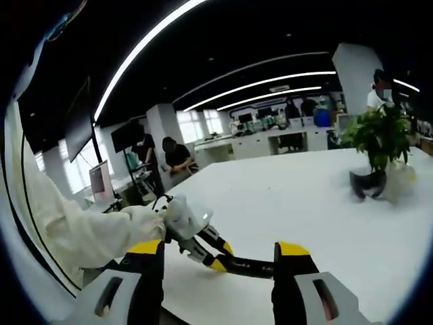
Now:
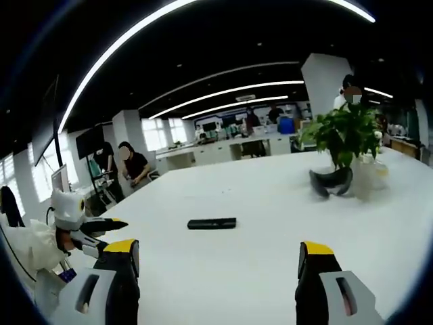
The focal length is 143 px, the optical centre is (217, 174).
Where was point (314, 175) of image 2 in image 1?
[354, 176]
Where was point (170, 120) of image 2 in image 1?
[205, 111]
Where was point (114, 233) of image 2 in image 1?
hidden
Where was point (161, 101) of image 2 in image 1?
[194, 93]
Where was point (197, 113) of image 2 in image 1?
[232, 104]
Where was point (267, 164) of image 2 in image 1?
[307, 160]
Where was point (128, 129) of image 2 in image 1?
[164, 122]
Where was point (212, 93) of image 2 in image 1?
[246, 84]
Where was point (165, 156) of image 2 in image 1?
[202, 148]
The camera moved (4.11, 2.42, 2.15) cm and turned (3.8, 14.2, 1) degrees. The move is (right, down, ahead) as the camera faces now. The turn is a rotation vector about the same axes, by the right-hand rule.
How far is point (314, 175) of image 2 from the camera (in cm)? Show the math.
Same point in image 1: (354, 176)
Lens distortion: too large to triangulate
Estimated depth ≈ 39.5 cm
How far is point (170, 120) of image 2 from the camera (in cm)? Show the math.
Same point in image 1: (205, 111)
Lens distortion: too large to triangulate
Estimated depth ≈ 450.6 cm
